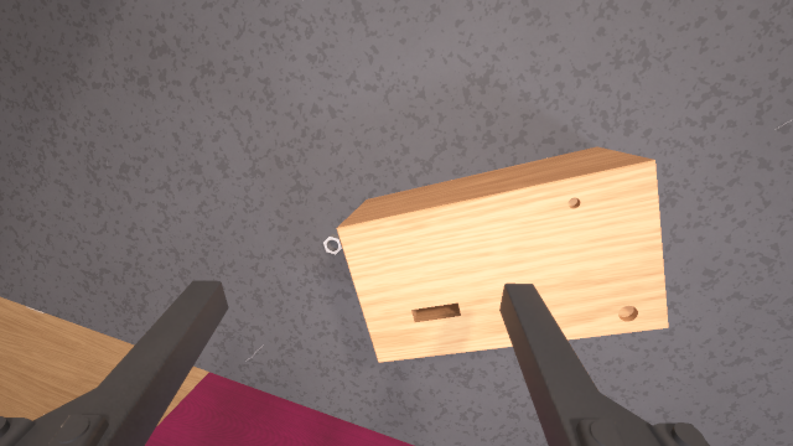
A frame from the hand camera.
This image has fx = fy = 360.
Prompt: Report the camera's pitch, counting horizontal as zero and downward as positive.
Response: 71 degrees

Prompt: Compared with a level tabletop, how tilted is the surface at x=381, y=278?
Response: 0 degrees

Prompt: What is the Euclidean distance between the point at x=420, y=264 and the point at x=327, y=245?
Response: 3.0 inches

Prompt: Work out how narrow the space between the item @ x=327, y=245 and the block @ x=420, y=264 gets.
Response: 0.8 inches

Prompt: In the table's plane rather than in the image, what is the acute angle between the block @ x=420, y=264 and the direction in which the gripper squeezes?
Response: 15 degrees

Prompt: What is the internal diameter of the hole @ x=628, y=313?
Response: 0.3 inches

